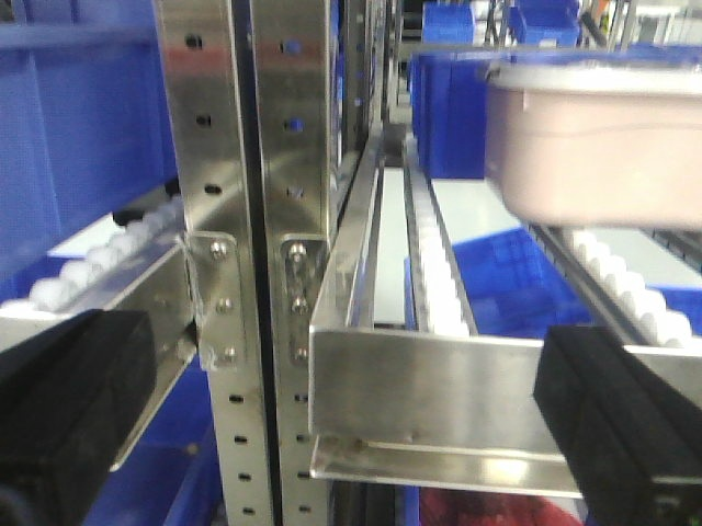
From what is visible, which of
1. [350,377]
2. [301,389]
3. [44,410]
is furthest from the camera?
[301,389]

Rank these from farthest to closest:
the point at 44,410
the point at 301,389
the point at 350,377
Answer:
the point at 301,389
the point at 350,377
the point at 44,410

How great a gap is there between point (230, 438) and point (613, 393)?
1.517 feet

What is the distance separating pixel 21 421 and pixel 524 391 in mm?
260

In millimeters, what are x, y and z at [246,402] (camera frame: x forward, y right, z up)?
(477, -81, -145)

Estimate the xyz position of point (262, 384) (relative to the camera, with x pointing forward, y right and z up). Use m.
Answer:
(0.467, -0.066, -0.126)

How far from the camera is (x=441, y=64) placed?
0.690m

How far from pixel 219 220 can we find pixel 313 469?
0.590 feet

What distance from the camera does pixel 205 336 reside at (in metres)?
0.444

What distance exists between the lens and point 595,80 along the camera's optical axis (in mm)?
460

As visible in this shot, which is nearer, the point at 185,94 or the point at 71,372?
the point at 71,372

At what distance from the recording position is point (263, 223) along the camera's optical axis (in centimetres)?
40.2

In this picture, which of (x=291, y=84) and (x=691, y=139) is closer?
(x=291, y=84)

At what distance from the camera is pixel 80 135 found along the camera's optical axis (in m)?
0.453

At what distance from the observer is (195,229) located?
1.299ft

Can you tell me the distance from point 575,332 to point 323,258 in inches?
11.82

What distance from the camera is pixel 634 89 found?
459 mm

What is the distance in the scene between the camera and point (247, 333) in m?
0.439

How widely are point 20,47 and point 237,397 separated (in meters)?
0.321

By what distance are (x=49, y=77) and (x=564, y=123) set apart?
1.408ft

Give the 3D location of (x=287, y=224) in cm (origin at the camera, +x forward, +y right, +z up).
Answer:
(39.2, -3.7, 1.1)

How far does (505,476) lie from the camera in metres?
0.313

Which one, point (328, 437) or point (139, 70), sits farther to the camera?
point (139, 70)
